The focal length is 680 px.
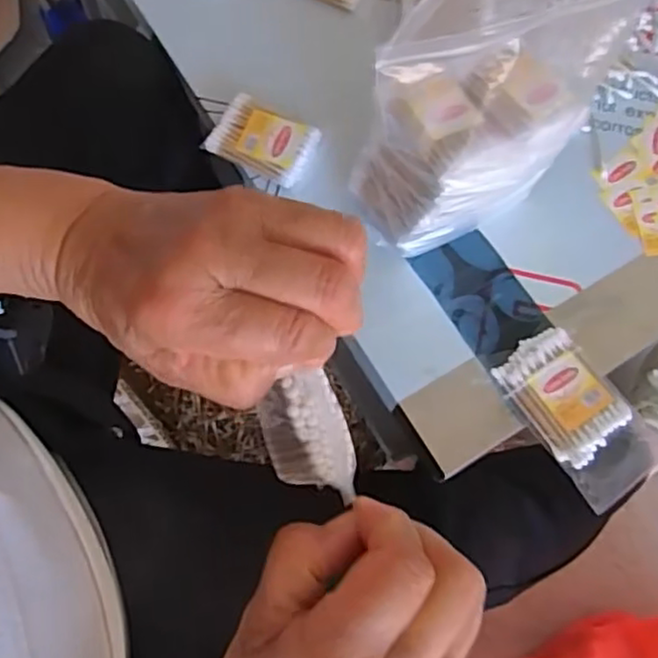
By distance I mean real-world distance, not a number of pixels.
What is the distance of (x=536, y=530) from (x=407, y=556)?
0.394 metres

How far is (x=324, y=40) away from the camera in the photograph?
1.806ft

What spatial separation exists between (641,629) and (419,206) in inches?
23.92

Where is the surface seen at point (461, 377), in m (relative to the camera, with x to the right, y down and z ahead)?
(0.091, 0.033, 0.467)

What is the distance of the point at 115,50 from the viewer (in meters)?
0.535

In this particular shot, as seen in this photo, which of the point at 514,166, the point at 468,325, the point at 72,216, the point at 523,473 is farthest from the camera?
the point at 523,473

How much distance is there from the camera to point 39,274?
0.263 metres

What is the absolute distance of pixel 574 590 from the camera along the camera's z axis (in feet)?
2.822

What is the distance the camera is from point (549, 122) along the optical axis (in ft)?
1.279

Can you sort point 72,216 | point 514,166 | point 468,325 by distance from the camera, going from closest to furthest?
point 72,216
point 514,166
point 468,325

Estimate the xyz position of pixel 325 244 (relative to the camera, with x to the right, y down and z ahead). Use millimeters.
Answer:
(-1, -29, 233)

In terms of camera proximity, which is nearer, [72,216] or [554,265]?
[72,216]

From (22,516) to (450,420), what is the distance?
10.71 inches

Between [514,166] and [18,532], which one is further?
[514,166]

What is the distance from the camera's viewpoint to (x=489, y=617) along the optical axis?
87.5 cm

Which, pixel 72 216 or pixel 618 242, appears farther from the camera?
pixel 618 242

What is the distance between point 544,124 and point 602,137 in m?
0.168

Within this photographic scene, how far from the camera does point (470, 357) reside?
1.546 feet

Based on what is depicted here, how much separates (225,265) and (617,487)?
32.4cm

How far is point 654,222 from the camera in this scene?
0.507m

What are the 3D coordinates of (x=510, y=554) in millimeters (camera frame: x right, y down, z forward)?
(150, 186, 570)

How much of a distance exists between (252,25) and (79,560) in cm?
43.9

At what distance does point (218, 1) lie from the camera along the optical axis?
1.845 ft
